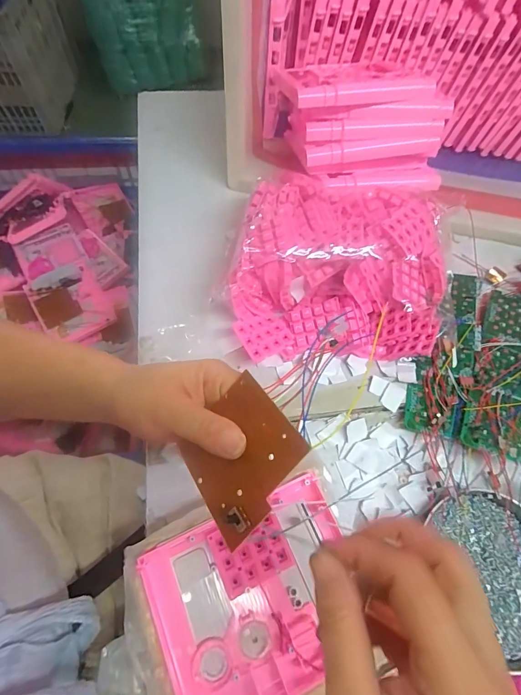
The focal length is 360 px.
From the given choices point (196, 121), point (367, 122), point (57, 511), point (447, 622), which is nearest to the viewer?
point (447, 622)

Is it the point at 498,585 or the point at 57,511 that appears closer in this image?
the point at 498,585

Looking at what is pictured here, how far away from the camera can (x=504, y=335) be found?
43.0 cm

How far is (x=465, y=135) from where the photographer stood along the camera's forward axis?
557mm

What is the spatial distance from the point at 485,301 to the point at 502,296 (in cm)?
2.4

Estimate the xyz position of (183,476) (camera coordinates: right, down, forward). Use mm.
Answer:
(-77, 129, 366)

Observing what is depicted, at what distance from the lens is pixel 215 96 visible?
2.018ft

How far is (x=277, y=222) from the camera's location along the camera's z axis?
0.379 metres

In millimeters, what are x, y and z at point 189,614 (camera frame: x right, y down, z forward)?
(-57, 214, 292)

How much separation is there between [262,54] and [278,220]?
0.251m

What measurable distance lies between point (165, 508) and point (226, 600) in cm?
9.8

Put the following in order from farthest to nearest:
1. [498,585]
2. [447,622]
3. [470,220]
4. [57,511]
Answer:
[470,220] > [57,511] > [498,585] > [447,622]

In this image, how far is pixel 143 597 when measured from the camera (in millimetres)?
284

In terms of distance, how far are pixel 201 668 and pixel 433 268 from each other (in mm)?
413

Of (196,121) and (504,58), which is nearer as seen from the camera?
(504,58)

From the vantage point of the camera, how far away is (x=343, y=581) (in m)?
0.163

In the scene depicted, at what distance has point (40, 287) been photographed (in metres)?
0.748

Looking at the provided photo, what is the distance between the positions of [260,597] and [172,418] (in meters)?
0.188

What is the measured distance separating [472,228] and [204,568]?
526 mm

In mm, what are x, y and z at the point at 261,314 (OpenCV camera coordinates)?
(1, -38, 414)

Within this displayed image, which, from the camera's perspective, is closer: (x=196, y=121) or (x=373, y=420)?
(x=373, y=420)

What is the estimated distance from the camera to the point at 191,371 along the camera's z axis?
0.790 feet

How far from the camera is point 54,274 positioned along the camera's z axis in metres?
0.757
